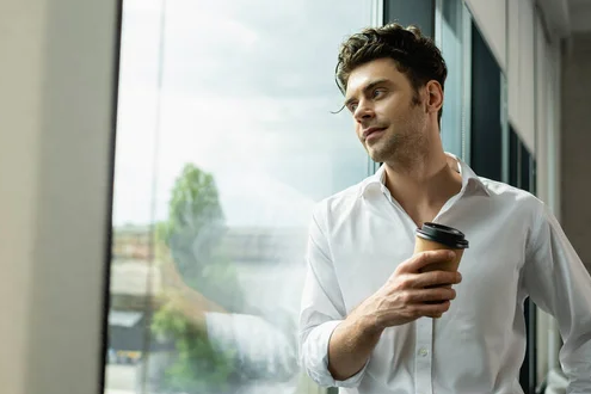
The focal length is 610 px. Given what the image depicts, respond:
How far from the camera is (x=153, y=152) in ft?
3.38

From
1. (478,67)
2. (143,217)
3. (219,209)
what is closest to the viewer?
(143,217)

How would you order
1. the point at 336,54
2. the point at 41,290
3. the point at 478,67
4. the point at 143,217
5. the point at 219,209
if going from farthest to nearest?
the point at 478,67, the point at 336,54, the point at 219,209, the point at 143,217, the point at 41,290

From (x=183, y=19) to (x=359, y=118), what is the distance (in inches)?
17.3

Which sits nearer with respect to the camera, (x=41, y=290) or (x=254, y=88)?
(x=41, y=290)

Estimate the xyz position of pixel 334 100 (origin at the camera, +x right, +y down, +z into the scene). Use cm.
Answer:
(13, -31, 195)

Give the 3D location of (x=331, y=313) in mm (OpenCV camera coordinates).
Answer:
(78, 255, 1340)

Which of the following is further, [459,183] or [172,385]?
[459,183]

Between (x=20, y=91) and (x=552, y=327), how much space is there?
2.14 meters

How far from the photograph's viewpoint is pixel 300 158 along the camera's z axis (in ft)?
5.56

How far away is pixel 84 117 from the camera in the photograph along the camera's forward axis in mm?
831

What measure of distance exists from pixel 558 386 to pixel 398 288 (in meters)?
1.70

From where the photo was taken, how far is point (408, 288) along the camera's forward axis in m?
1.09

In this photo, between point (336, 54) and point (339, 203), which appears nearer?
point (339, 203)

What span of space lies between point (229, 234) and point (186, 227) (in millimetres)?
196

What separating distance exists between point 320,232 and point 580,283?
1.94 ft

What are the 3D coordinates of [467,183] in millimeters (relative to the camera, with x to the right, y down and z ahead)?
(396, -32, 1409)

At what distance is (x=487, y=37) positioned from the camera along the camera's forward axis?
286 cm

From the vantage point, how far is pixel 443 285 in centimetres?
109

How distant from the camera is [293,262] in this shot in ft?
5.54

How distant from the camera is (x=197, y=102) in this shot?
1.23 metres

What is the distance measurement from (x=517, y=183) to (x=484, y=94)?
1.69ft

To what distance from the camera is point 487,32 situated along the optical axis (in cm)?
285
